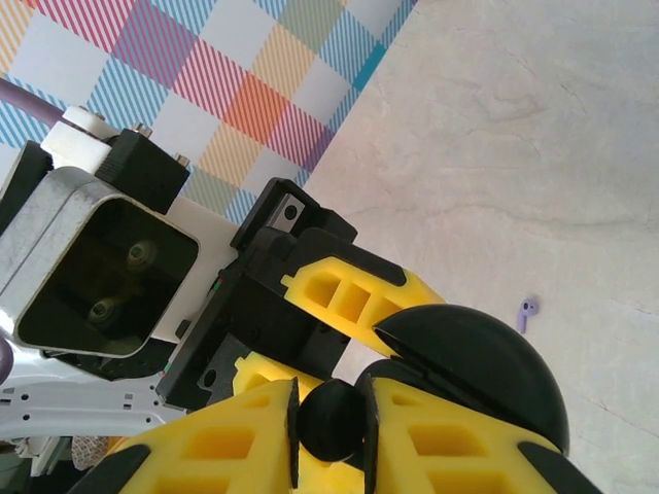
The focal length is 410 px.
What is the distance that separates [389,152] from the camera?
1.891ft

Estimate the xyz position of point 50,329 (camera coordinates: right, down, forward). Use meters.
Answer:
(-0.065, 0.019, 0.095)

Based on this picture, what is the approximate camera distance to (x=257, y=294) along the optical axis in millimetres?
144

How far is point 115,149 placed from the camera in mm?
109

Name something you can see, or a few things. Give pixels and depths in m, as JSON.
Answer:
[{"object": "black bud", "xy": [332, 417], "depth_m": 0.081}]

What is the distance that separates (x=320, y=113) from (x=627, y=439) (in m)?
0.624

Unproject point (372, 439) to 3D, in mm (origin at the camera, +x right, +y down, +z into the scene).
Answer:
(9, 38, 79)

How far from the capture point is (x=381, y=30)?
0.712 metres

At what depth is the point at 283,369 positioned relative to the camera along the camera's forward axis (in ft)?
0.400

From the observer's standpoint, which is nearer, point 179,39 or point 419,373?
point 419,373

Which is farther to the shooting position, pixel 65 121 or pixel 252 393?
pixel 65 121

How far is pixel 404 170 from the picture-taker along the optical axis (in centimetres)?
54.4

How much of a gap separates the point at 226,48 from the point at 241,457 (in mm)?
649

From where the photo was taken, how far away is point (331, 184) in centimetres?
65.3

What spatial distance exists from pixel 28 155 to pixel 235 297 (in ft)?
0.378

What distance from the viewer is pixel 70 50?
1.712ft

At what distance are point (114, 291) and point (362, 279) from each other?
0.224 feet

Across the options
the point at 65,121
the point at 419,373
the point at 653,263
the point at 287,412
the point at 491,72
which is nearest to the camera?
the point at 287,412
